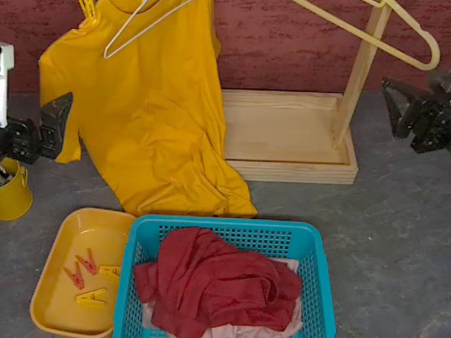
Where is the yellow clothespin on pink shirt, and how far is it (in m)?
(90, 296), 0.885 m
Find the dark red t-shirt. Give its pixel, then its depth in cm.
(198, 286), 76.5 cm
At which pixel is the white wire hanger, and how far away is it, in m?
(107, 55), 0.781 m
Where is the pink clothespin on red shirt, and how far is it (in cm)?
(90, 264), 92.4 cm
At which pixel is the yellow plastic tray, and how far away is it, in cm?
(75, 297), 88.1 cm
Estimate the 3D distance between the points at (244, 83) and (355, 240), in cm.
48.0
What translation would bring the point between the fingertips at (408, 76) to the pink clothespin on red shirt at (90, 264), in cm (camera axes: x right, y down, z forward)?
-47.9, 32.4, 31.4
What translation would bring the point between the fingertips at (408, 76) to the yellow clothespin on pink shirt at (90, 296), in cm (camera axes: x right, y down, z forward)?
-47.1, 37.3, 27.5
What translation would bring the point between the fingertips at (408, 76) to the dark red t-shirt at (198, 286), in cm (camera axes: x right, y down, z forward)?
-27.0, 31.8, 15.5
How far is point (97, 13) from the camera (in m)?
0.751
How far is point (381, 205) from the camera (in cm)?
104.2
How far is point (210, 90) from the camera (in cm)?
103.0
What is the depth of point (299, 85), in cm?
123.0
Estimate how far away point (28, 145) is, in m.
0.546
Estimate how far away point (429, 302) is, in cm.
90.3
